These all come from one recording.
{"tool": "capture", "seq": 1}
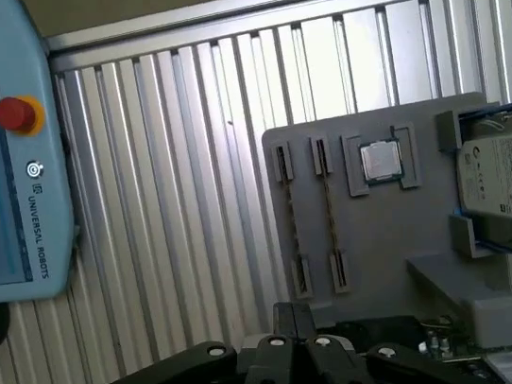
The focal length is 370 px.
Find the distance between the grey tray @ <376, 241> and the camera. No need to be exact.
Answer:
35 centimetres.
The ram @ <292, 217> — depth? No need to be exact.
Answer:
36 centimetres.
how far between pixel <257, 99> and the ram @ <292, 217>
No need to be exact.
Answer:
12 centimetres.
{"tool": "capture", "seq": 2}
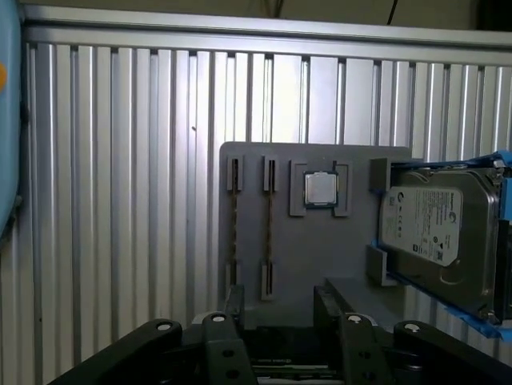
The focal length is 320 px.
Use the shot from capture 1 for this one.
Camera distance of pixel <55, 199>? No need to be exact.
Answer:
35 centimetres.
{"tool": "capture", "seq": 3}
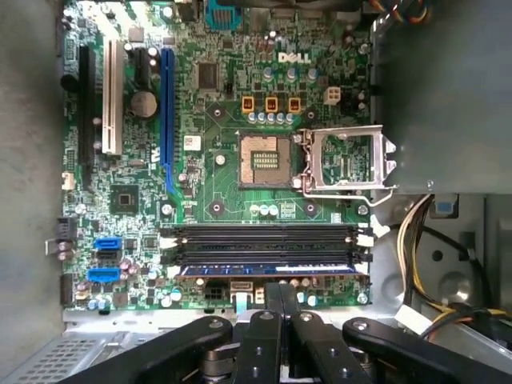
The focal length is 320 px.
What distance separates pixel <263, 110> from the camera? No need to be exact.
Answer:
25 centimetres.
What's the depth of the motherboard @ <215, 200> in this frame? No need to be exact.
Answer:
25 centimetres.
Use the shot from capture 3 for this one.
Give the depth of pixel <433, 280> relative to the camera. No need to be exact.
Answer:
27 centimetres.
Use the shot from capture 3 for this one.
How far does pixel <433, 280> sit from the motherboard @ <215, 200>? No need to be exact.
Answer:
20 centimetres.
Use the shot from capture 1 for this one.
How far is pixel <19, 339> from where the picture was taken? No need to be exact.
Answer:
40 centimetres.
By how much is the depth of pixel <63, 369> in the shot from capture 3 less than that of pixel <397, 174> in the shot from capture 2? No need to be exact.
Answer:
11 centimetres.
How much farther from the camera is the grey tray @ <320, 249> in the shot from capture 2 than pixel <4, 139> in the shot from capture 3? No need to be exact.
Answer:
15 centimetres.
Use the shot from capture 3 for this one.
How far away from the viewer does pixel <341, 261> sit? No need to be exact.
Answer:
25 centimetres.
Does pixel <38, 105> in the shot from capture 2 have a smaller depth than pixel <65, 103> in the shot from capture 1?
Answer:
Yes.
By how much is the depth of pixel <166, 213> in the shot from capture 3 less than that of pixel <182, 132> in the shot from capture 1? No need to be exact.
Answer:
12 centimetres.
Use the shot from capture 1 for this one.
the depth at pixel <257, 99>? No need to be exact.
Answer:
36 centimetres.
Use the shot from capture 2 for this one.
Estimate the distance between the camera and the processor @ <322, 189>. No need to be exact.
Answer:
32 centimetres.
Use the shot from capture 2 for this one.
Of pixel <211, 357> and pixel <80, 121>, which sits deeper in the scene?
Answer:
Pixel <80, 121>.
